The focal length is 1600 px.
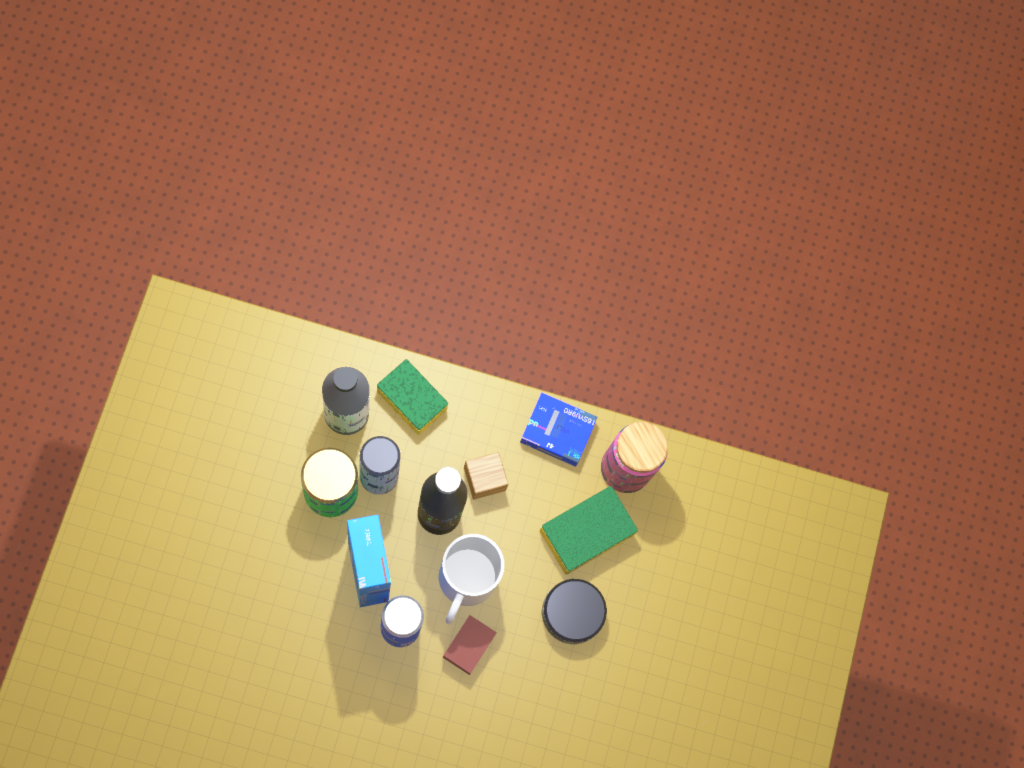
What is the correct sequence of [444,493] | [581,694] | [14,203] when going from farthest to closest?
[14,203], [581,694], [444,493]

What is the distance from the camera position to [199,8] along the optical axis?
3.059 metres

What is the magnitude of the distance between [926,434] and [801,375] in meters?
0.256

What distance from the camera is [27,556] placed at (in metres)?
2.765

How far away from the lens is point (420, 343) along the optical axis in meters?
2.927

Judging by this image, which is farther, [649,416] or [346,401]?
[649,416]

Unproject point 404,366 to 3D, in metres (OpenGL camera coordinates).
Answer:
(-0.148, 0.024, -2.198)

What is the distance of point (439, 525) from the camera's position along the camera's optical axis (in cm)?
210.6

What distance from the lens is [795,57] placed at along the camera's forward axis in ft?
10.327

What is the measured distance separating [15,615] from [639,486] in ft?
3.923

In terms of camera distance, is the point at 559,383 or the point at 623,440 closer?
the point at 623,440

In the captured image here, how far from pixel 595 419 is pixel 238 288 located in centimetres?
96.6

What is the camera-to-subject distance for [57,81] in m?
2.995

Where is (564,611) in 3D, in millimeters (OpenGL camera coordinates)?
(70, -303, -2132)

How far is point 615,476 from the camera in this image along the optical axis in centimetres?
215.3

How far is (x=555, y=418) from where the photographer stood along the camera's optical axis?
2207 mm

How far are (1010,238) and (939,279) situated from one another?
0.171 meters
